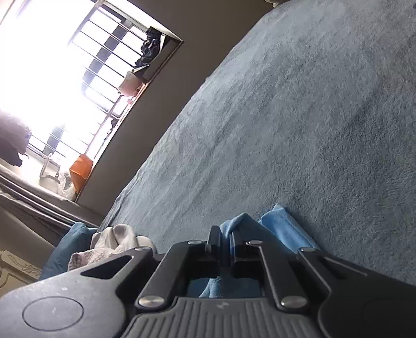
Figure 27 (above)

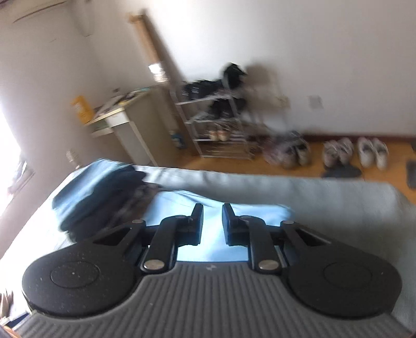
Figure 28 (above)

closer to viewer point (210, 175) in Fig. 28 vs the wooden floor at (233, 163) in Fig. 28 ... point (210, 175) in Fig. 28
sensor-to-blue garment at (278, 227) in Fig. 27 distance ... 24.5 cm
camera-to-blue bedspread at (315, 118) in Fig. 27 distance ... 30.2 cm
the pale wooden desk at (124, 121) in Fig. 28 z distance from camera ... 135.2 cm
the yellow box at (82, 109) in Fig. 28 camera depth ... 149.5 cm
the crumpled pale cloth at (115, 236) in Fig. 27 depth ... 62.5 cm
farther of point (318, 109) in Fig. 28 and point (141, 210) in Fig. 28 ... point (318, 109) in Fig. 28
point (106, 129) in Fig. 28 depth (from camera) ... 151.9 cm
